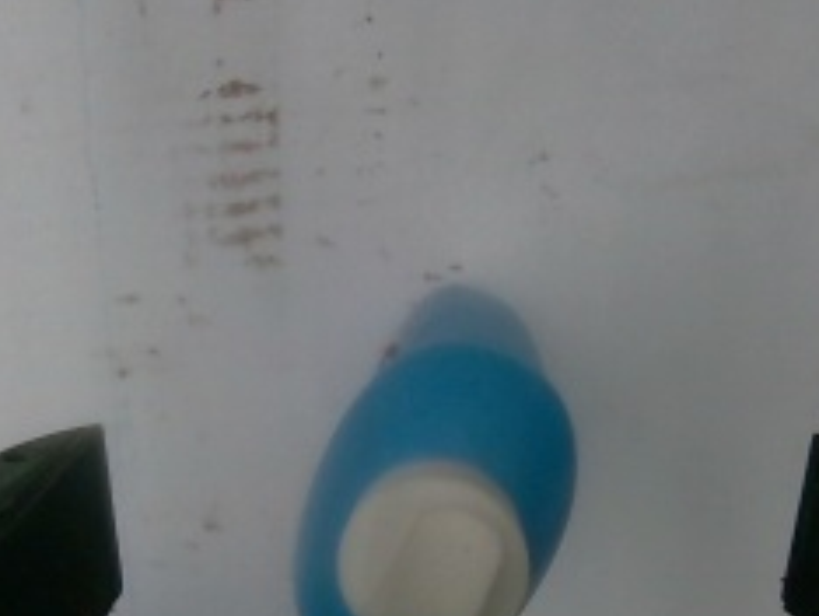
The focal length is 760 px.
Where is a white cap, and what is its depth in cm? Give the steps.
Position in the image: (435, 561)
Opposite edges: (341, 560), (526, 560)
Size in pixels = 526 - 341 = 185 px
Physical size ≈ 3.5 cm
Depth = focal length * physical size / size in pixels = 760 * 3.5 / 185 = 14.4 cm
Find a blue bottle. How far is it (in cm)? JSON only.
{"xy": [439, 495], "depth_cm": 13.6}
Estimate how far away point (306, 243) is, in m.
0.315
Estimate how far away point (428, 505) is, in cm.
13.7
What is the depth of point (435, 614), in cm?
14.2
